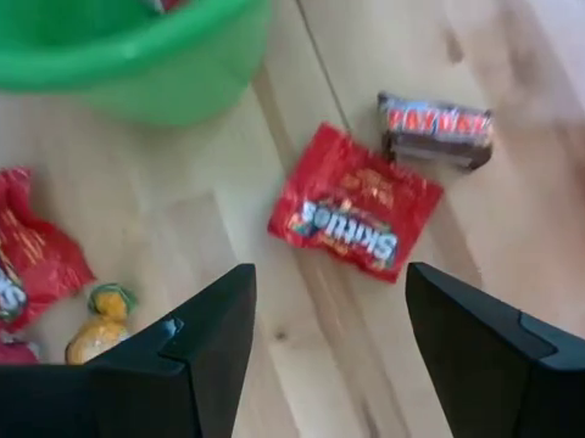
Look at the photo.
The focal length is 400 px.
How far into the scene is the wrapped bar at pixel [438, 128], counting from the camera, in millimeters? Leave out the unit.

217

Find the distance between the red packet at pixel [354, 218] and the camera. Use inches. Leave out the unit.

9

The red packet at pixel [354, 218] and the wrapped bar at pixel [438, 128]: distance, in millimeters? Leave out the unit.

68

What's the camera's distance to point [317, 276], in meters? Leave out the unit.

0.23

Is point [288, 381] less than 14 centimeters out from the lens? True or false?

false

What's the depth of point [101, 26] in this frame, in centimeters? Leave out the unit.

23

